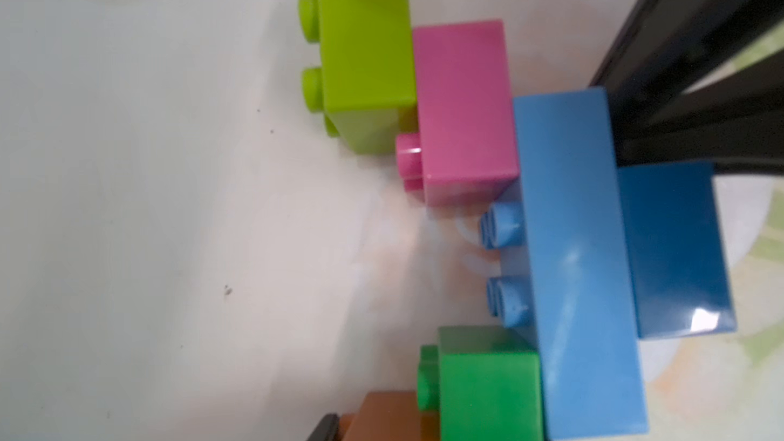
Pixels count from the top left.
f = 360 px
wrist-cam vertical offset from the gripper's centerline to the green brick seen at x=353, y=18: up: 9.1 centimetres
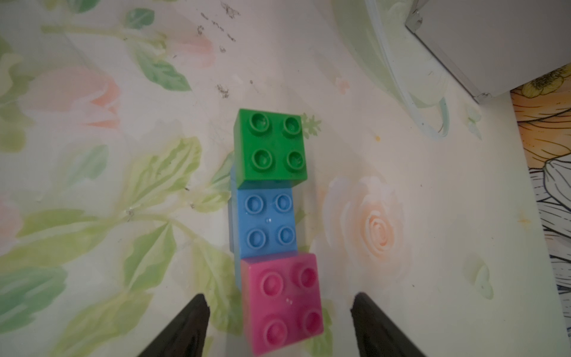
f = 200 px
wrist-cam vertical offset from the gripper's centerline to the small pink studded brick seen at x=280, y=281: up: 1.4 centimetres
